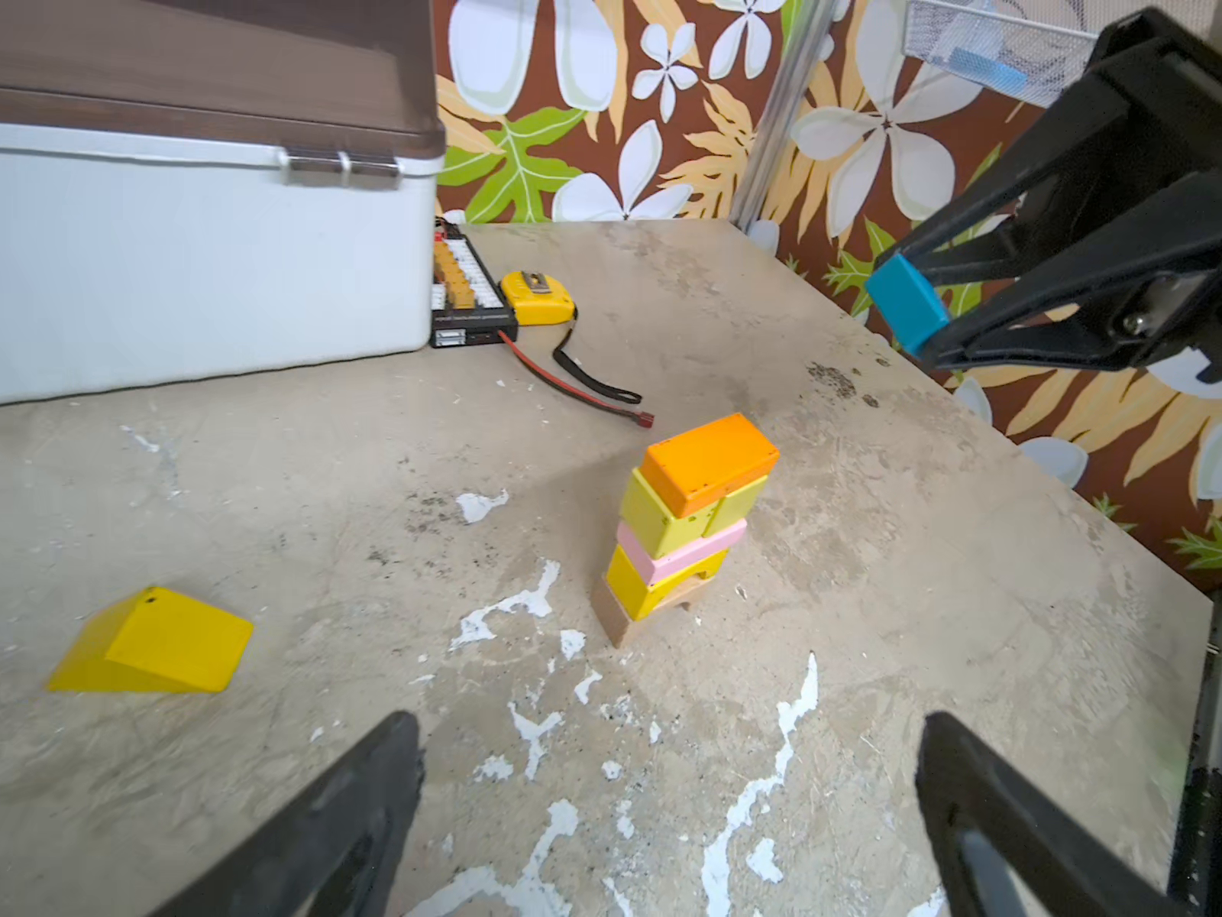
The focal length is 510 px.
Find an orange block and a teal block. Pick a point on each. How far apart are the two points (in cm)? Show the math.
Orange block: pixel (710, 464), depth ≈ 21.5 cm
Teal block: pixel (907, 301), depth ≈ 17.2 cm
Gap in the image plane ≈ 8.1 cm
Depth gap = 21.5 - 17.2 = 4.3 cm
Distance = √(gap in the image plane² + depth gap²) = √(8.1² + 4.3²) = 9.2 cm
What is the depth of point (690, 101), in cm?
65.6
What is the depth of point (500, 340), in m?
0.417
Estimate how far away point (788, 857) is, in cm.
23.4
